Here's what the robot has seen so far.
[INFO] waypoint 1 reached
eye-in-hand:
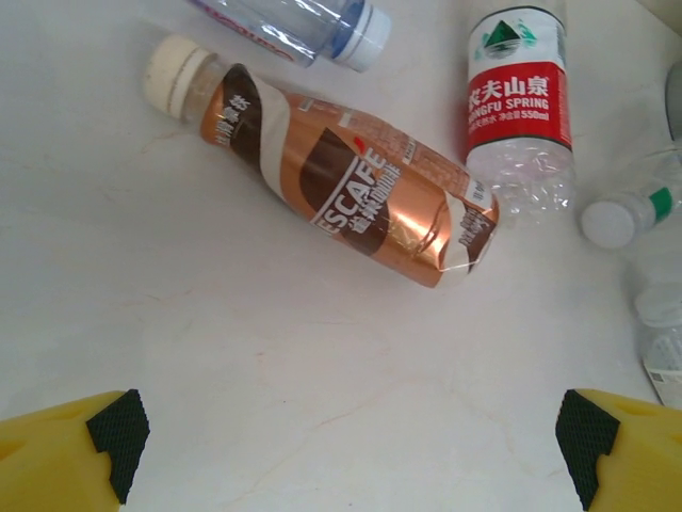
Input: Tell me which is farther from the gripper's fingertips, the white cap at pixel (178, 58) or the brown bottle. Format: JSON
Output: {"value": "white cap"}
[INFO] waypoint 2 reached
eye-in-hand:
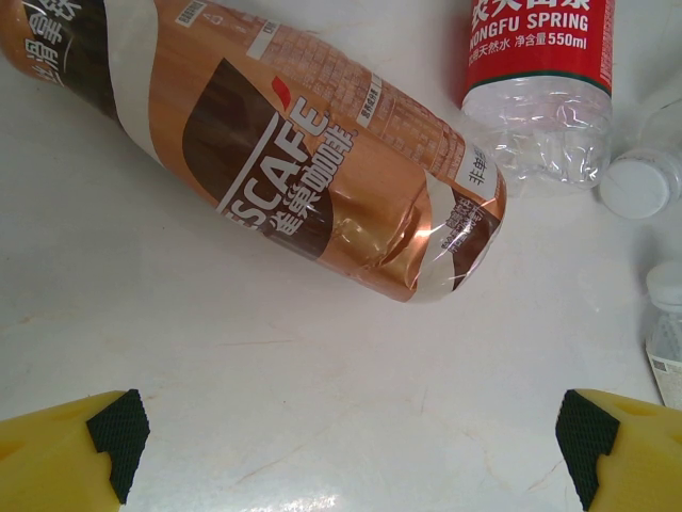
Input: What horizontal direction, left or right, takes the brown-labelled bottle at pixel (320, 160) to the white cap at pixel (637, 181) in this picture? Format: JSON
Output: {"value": "right"}
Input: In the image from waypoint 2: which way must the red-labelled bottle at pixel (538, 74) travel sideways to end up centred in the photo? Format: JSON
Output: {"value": "left"}
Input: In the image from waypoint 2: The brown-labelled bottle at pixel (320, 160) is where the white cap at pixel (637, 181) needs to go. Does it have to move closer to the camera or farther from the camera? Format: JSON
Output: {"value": "closer"}
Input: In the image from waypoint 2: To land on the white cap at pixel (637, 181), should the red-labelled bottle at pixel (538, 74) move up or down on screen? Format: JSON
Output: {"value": "down"}
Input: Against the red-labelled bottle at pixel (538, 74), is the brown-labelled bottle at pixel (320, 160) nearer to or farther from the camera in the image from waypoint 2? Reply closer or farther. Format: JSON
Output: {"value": "closer"}
